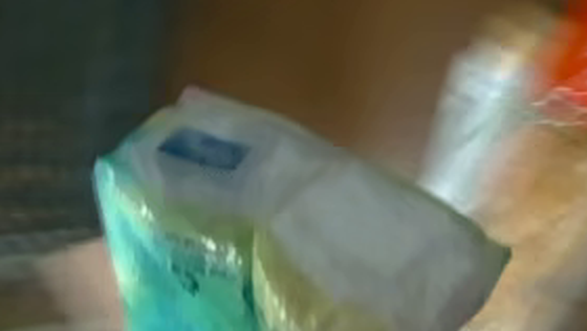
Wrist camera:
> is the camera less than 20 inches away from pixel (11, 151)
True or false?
False.
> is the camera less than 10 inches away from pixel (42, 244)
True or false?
False.
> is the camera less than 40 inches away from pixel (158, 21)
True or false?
True.
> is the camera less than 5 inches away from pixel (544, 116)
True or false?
False.
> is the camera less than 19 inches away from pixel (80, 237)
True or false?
False.
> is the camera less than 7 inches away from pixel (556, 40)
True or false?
False.
